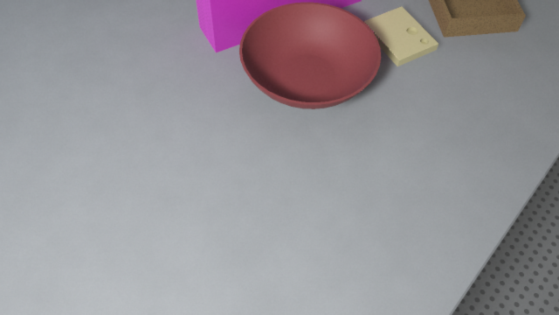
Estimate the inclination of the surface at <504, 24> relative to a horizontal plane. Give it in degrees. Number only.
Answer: 90
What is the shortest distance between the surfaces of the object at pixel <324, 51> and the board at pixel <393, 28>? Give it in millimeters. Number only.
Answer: 37
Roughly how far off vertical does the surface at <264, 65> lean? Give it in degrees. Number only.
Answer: 52
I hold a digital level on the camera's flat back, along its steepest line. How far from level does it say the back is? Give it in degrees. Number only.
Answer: 34
